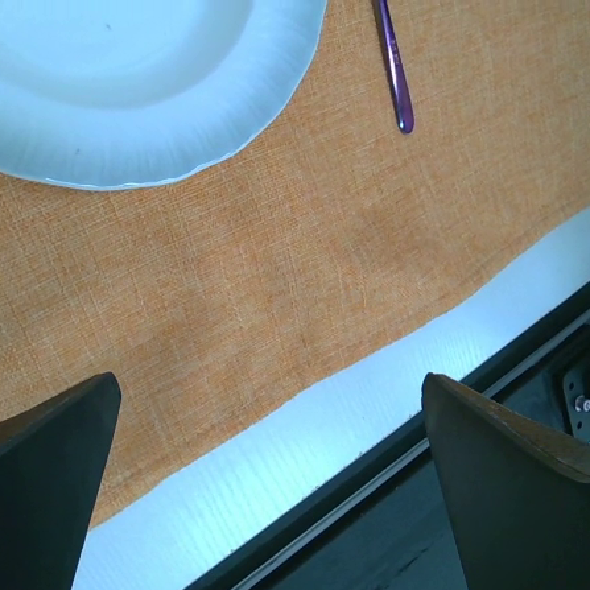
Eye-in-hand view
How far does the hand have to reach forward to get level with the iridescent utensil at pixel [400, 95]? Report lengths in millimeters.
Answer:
Close to 209 millimeters.
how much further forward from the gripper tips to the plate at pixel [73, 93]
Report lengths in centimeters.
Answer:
About 12.0 centimeters.
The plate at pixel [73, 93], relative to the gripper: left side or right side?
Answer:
left
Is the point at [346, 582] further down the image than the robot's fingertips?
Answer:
Yes.
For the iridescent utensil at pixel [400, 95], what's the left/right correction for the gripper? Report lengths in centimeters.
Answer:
Close to 7.4 centimeters to the right.
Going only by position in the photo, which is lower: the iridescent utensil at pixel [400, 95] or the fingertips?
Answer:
In the photo, the fingertips appear lower than the iridescent utensil at pixel [400, 95].
